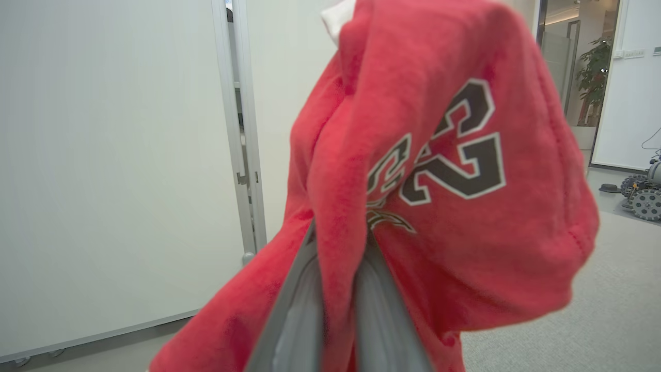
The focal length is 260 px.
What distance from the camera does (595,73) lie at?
2.768 metres

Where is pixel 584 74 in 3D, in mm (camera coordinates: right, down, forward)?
(3051, -1323, 2867)

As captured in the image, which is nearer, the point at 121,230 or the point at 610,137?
the point at 121,230

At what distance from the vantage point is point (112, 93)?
60.2cm

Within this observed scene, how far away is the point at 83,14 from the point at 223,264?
730mm

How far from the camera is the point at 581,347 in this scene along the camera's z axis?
297 mm

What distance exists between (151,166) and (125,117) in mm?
134

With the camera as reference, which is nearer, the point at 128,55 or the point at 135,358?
the point at 128,55

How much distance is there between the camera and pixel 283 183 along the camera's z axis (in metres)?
0.806

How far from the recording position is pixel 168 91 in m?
0.647

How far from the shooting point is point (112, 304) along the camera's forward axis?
2.308 feet

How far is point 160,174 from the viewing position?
683 millimetres

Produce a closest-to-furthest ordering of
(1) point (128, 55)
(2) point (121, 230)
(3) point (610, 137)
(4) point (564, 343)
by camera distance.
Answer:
1. (4) point (564, 343)
2. (1) point (128, 55)
3. (2) point (121, 230)
4. (3) point (610, 137)

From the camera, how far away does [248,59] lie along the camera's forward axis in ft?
2.272

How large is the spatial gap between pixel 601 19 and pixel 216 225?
4.642 m

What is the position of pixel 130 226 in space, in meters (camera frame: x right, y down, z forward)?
(-0.544, 0.112, 0.681)

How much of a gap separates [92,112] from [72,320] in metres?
0.580

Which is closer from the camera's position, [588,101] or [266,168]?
[266,168]

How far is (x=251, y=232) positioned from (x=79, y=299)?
49.5cm

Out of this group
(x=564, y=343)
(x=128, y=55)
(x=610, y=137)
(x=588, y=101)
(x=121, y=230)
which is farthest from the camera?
(x=588, y=101)

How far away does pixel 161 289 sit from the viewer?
0.746 metres

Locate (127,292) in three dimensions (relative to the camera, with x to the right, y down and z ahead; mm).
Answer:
(-582, 311, 712)

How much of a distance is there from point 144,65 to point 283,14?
0.387 meters
